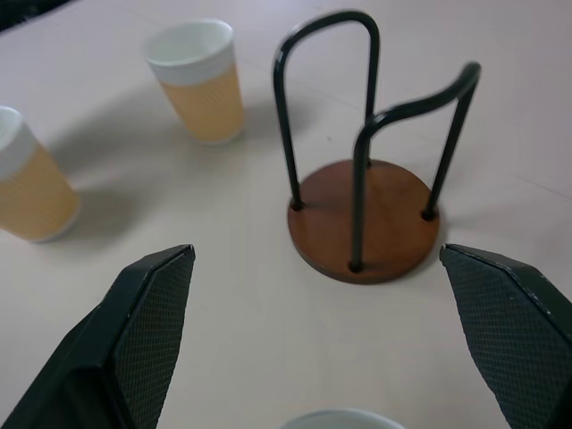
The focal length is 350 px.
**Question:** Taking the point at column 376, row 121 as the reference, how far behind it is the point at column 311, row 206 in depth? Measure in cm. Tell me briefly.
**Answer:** 11.9 centimeters, approximately.

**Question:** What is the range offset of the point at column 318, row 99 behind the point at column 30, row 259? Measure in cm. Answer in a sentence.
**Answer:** My estimate is 6.2 centimeters.

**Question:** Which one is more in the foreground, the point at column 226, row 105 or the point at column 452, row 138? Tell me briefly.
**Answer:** Going with the point at column 452, row 138.

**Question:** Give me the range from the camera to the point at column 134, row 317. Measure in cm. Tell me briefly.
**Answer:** Roughly 6.3 centimeters.

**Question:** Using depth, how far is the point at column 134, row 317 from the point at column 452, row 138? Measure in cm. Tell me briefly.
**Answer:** Best guess: 18.0 centimeters.

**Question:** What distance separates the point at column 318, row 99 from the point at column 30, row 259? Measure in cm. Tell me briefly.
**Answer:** Approximately 28.4 centimeters.

